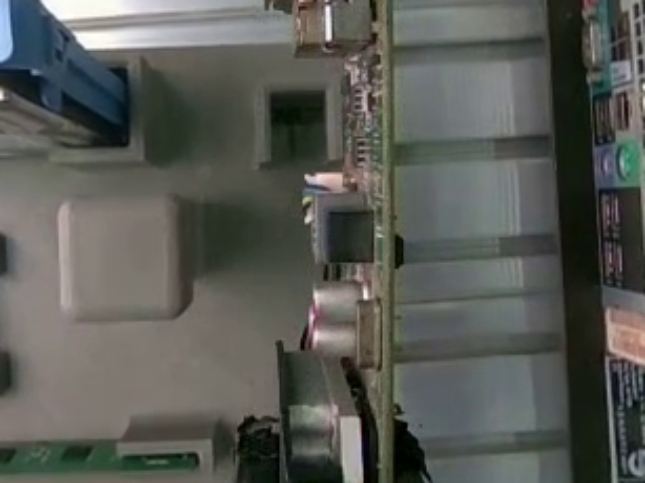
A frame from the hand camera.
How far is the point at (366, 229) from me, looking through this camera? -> ~5.1 inches.
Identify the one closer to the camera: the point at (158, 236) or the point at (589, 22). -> The point at (158, 236).
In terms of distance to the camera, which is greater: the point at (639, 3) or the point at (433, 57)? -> The point at (433, 57).
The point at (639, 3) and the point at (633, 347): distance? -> ~4.7 inches.
